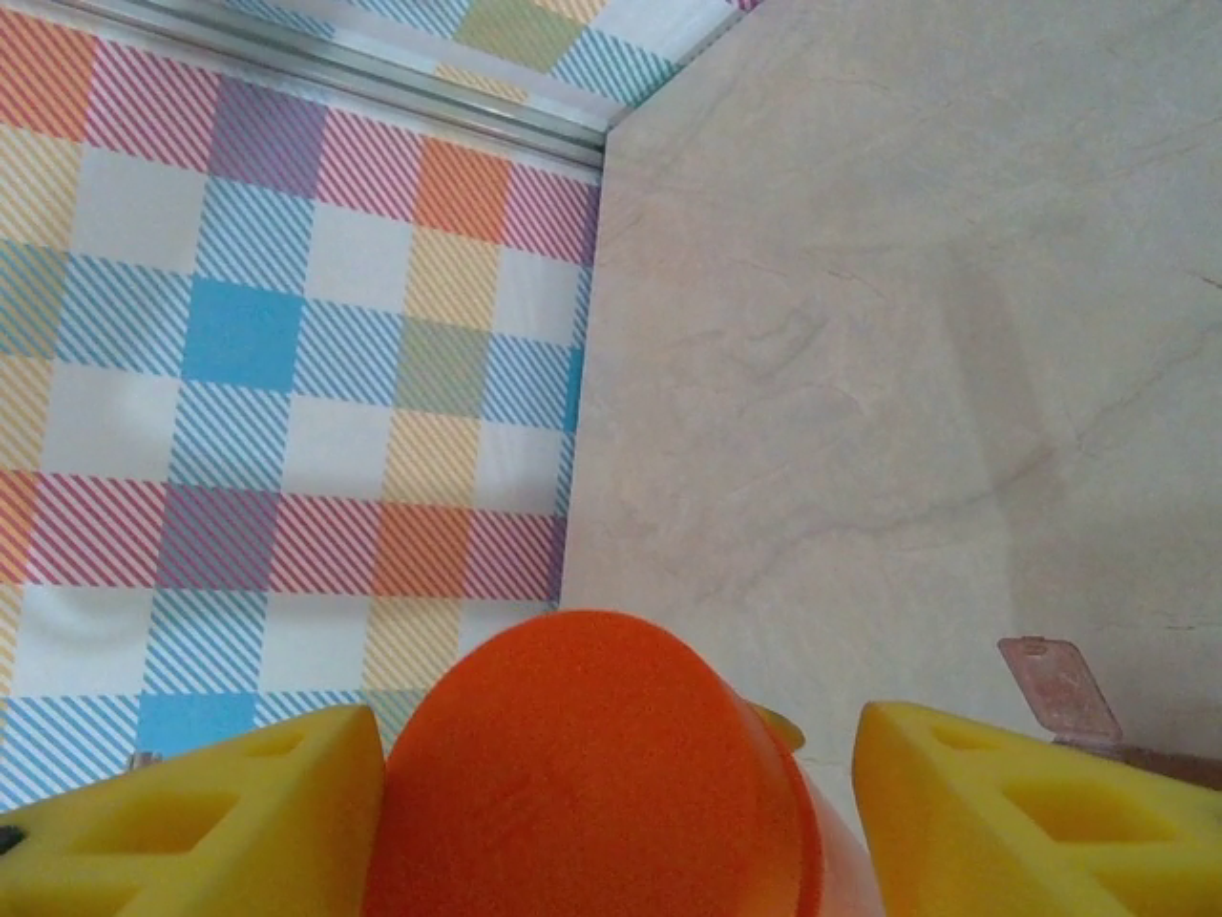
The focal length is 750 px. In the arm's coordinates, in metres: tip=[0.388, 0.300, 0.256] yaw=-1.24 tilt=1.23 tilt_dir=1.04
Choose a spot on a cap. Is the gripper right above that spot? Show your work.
Cap: pixel (585, 763)
Going straight down, the gripper lands at: (614, 744)
Gap right in the image ~ 0.008 m, after correcting for the viewing angle (in raw pixels, the point is left of the landing spot)
Gap up in the image ~ -0.002 m
Image right, in the arm's axes = (cos(yaw), sin(yaw)) = (cos(-1.24), sin(-1.24)) = (0.325, -0.946)
Image up, in the arm's axes = (-sin(yaw), cos(yaw)) = (0.946, 0.325)
Move = gap right * image right + gap up * image up = 0.008 * (0.325, -0.946) + (-0.002) * (0.946, 0.325) = (0.001, -0.008) m
Target = tip + move = (0.388, 0.300) + (0.001, -0.008) = (0.389, 0.292) m
Length of the move = sqrt(0.001**2 + (-0.008)**2) = 0.008 m
Lined up (within 0.02 m)? 0.008 < 0.02, so yes
